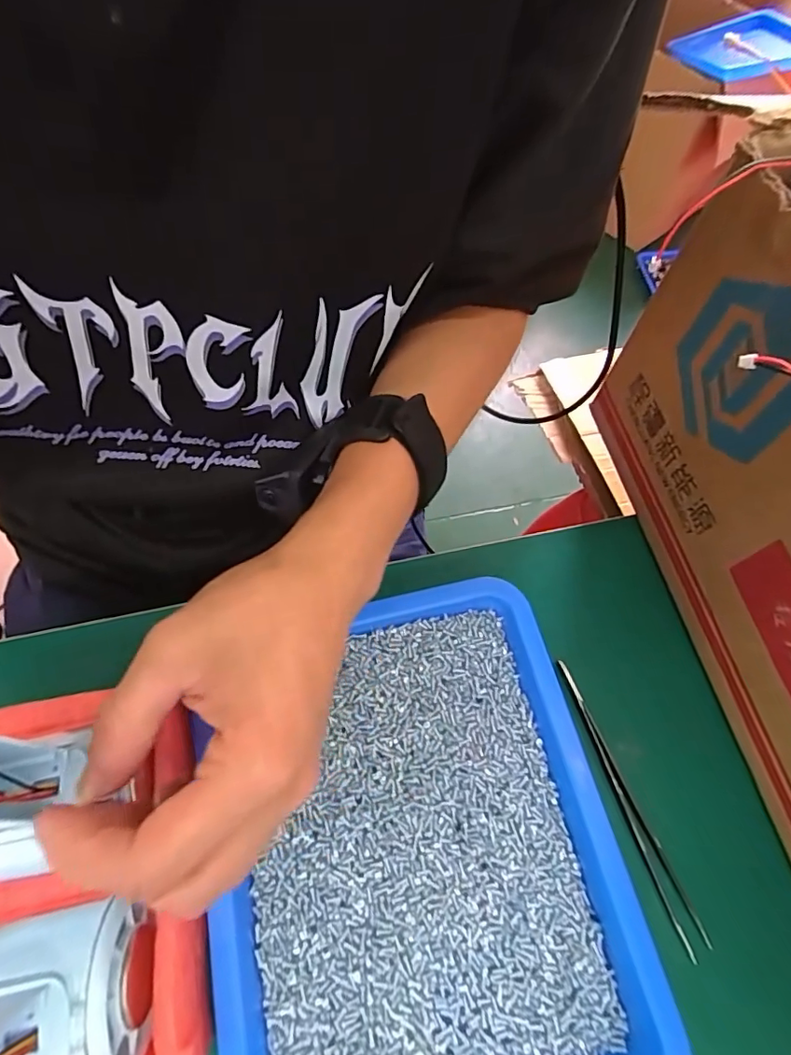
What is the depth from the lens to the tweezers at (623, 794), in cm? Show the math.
Edge pixels: (561, 660), (705, 945)
Real span across the view ≈ 15.7 cm
Span in pixels = sqrt((705 - 561)^2 + (945 - 660)^2) = 319 px
Focal length ≈ 520 px
Depth = focal length * real span / span in pixels = 520 * 15.7 / 319 = 25.6 cm
